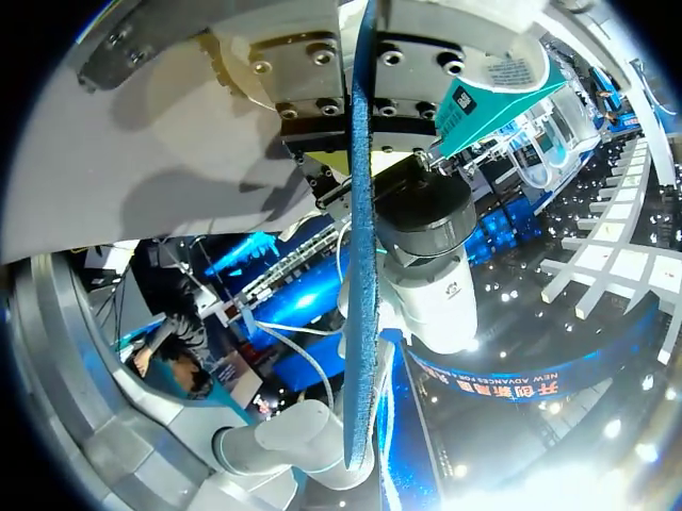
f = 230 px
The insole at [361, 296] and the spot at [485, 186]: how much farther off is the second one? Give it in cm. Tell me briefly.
508 cm behind.
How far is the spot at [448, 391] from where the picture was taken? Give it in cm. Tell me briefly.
396 cm or so.
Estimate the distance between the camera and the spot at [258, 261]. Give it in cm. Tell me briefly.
It's roughly 232 cm from the lens.
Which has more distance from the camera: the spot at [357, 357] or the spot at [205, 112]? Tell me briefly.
the spot at [205, 112]
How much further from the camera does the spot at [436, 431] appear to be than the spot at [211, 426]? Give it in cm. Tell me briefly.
It's 293 cm farther away.
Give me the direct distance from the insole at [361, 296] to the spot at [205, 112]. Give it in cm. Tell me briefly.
It comes to 23 cm.
